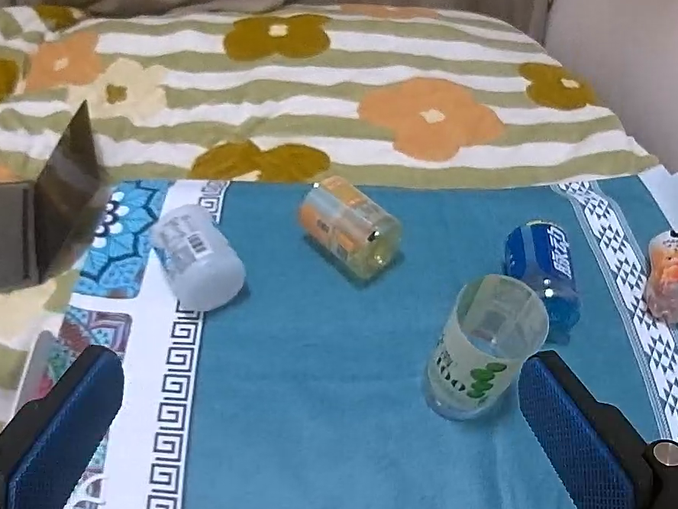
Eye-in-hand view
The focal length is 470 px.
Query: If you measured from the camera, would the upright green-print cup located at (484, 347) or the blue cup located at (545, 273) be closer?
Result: the upright green-print cup
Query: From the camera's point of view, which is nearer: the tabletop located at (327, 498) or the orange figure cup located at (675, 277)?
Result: the tabletop
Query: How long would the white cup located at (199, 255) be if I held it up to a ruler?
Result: 0.091 meters
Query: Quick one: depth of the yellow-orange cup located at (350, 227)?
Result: 0.389 meters
